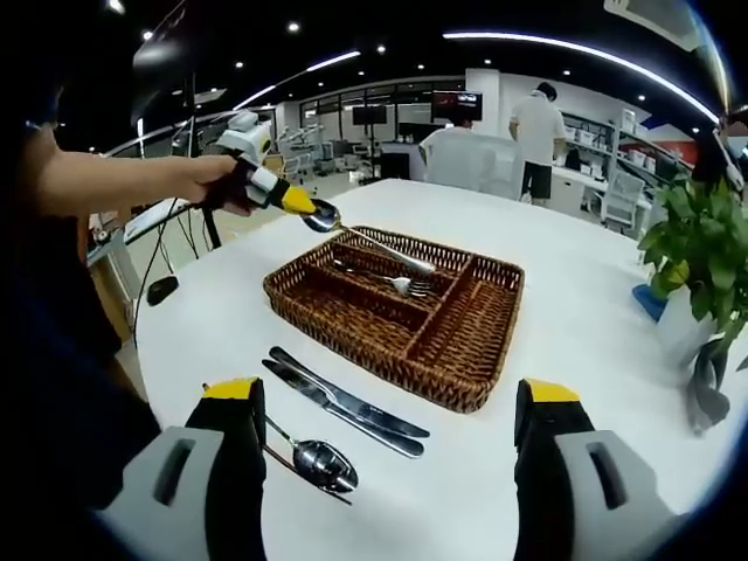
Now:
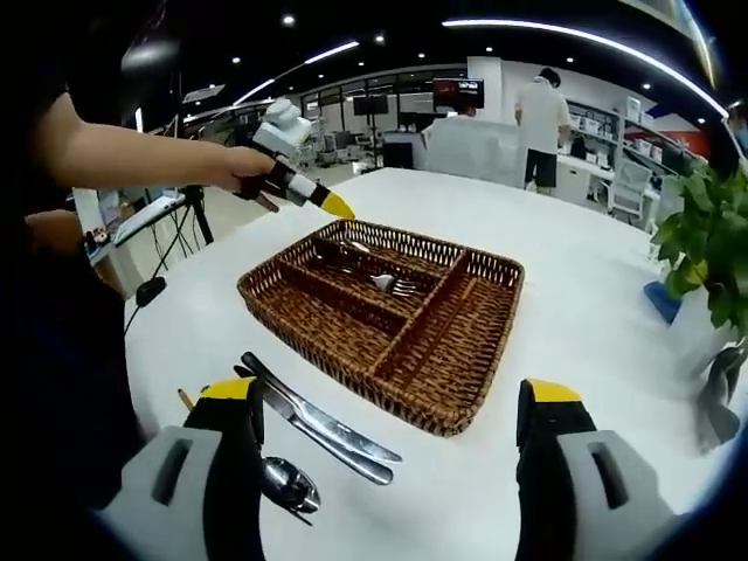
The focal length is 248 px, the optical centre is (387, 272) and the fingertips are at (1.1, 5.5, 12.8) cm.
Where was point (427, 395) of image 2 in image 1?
[450, 375]
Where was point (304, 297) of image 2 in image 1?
[327, 296]
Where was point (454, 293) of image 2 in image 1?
[463, 294]
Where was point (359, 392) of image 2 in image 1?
[388, 377]
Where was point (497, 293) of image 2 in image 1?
[500, 294]
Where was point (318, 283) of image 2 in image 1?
[344, 283]
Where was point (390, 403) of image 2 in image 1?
[418, 385]
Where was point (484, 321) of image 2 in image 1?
[491, 317]
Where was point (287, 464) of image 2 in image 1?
[323, 447]
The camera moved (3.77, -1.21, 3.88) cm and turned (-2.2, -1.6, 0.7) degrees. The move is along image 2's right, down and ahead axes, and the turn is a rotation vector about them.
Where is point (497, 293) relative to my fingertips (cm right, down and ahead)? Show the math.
In image 1: (500, 294)
Lens distortion: too large to triangulate
Estimated depth ≈ 33.6 cm
Right of the camera ≈ 16.0 cm
Down from the camera ≈ 3.2 cm
From the fingertips = (right, down, depth) - fingertips = (16.0, 3.2, 33.6) - (1.1, 5.5, 12.8) = (14.9, -2.3, 20.8) cm
Between the fingers? no
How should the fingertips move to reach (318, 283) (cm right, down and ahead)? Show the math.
In image 1: (344, 283)
Lens distortion: small
With the camera's turn undone = (344, 283) rotated by (2.2, 1.6, -0.7) degrees = (351, 274)
Shift in x = 351 - 318 = 33 px
Pixels from centre = 351 - 387 = -36 px
Depth = (focal length · move right - pixels from centre · move ahead) / shift = (248 · 3.77 - (-36) · 3.88) / 33 = (934.96 - (-139.68)) / 33 = 1074.64 / 33 = 32.6 cm
Right of the camera ≈ -9.4 cm
Down from the camera ≈ 1.5 cm
From the fingertips = (right, down, depth) - fingertips = (-9.4, 1.5, 32.6) - (1.1, 5.5, 12.8) = (-10.5, -4.0, 19.8) cm
Between the fingers? no
